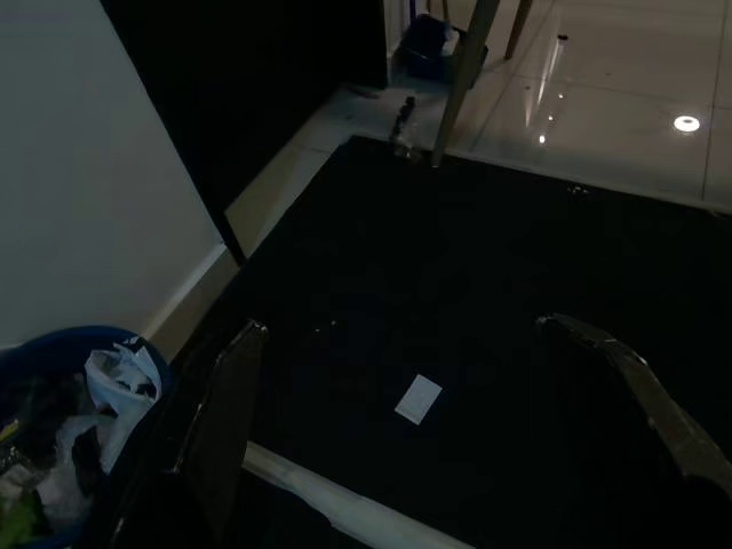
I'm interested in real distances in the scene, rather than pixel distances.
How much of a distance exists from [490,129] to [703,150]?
0.542 meters

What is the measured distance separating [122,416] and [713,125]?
151.9cm

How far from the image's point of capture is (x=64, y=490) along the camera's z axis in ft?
1.888

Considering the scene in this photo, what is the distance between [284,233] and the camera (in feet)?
3.726

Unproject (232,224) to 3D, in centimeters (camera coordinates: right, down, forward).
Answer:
(-34.5, -12.2, 116.5)

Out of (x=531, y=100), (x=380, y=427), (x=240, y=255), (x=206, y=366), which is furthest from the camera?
(x=531, y=100)

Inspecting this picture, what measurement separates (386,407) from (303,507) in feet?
0.708

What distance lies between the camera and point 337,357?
36.51 inches

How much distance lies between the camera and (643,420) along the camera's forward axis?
0.073 meters

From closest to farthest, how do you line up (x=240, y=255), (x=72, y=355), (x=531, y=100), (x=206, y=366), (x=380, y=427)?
(x=206, y=366) → (x=72, y=355) → (x=380, y=427) → (x=240, y=255) → (x=531, y=100)

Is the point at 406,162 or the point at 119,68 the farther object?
the point at 406,162

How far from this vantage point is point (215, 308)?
1.019 m

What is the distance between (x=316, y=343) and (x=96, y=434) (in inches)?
16.84

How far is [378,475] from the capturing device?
79.5cm

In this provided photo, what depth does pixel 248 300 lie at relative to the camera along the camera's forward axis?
102.7 centimetres

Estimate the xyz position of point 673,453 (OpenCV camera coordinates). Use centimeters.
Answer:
(4.3, 2.6, 6.7)

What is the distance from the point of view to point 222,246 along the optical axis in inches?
39.41

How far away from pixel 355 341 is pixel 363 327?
3.5 cm

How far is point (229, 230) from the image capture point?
1001 millimetres

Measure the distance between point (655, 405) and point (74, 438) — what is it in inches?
27.69

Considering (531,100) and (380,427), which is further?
(531,100)

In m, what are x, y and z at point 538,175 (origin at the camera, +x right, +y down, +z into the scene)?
(0.420, -0.249, 1.188)

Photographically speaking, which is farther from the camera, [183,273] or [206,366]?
[183,273]
